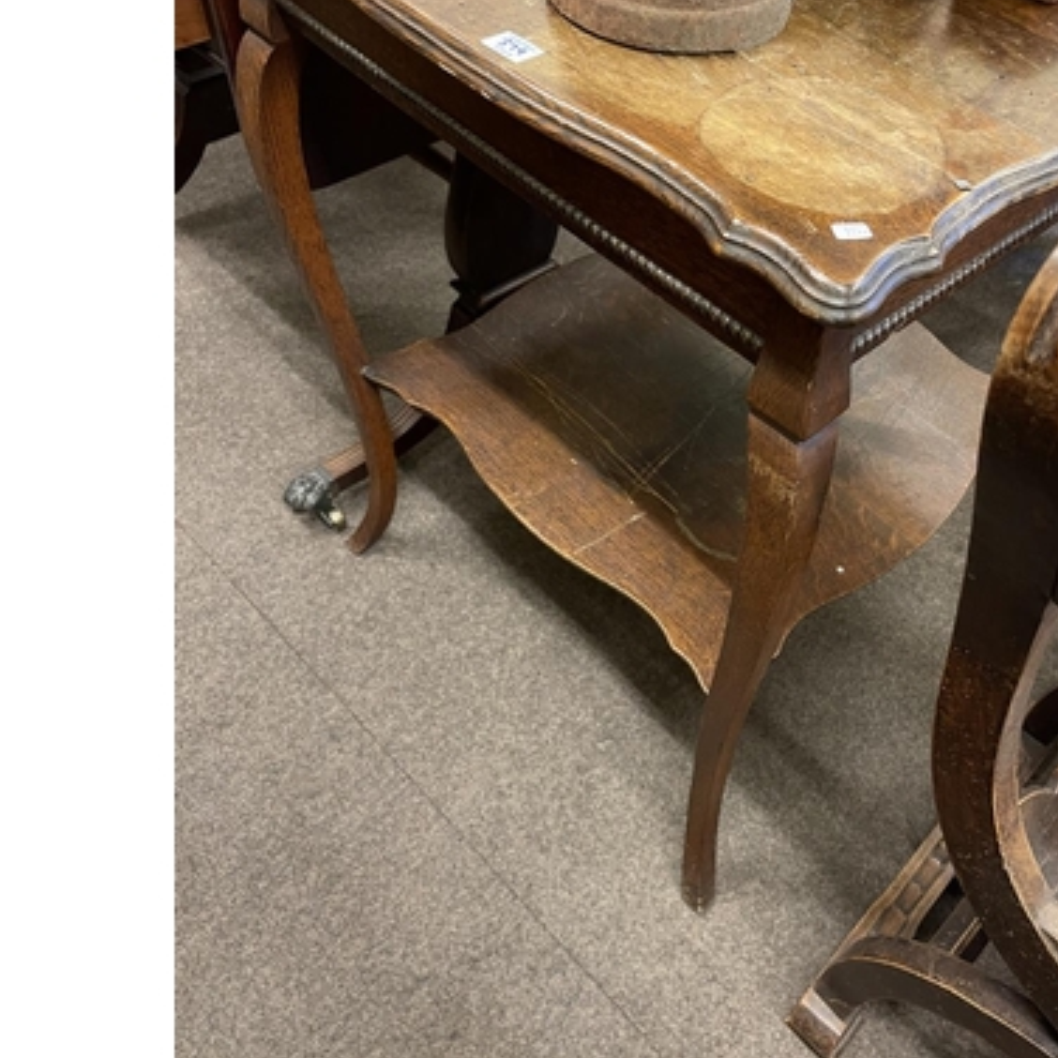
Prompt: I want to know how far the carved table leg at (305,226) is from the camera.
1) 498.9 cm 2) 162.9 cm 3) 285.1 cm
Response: 2

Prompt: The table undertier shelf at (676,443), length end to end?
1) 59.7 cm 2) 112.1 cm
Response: 1

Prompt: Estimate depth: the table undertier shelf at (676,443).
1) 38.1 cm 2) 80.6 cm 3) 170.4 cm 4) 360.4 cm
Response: 3

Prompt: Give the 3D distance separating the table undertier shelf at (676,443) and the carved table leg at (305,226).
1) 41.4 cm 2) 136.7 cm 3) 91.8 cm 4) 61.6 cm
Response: 1

